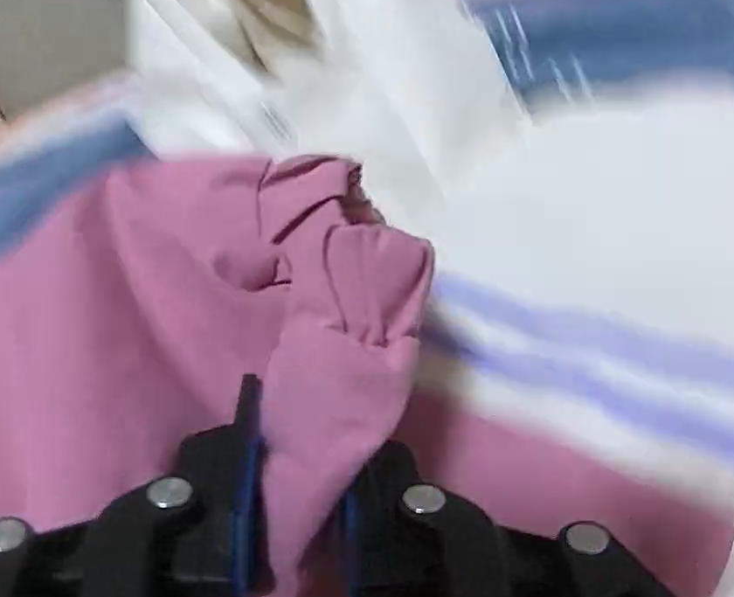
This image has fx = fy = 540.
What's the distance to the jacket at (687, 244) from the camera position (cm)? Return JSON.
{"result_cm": 16.7}

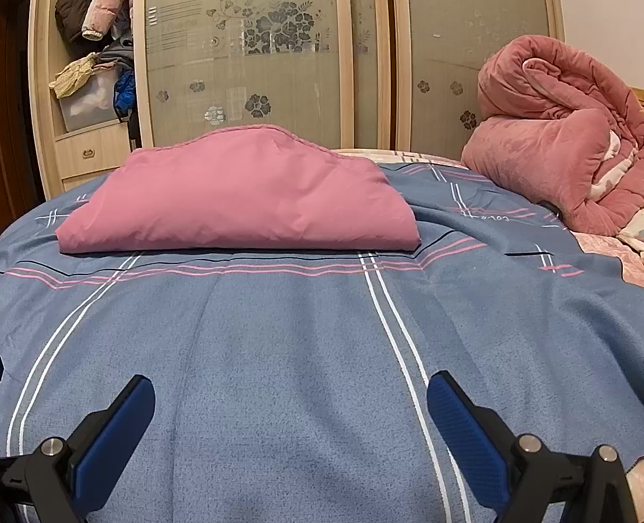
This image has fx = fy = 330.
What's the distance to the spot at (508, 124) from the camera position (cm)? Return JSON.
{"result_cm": 77.3}

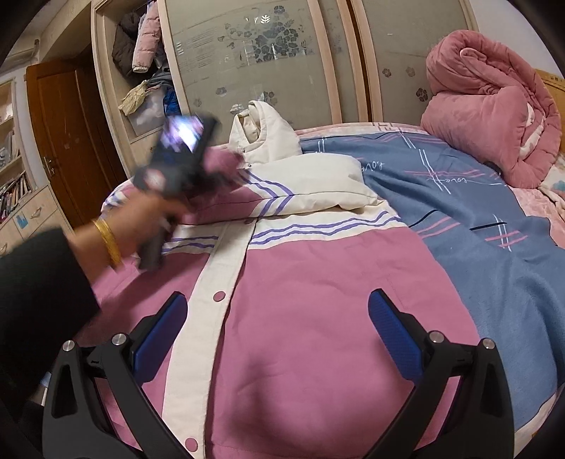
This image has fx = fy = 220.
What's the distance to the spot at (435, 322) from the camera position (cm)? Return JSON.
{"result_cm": 14.3}

